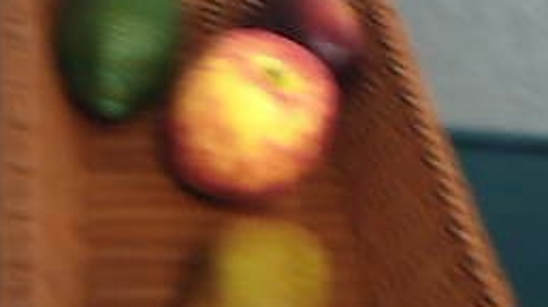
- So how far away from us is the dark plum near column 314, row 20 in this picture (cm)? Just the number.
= 46
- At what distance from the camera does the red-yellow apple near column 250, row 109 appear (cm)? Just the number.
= 40
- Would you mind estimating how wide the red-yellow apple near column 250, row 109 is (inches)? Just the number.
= 3
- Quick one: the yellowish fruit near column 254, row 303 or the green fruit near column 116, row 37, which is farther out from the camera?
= green fruit
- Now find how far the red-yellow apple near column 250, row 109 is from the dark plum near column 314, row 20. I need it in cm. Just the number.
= 8
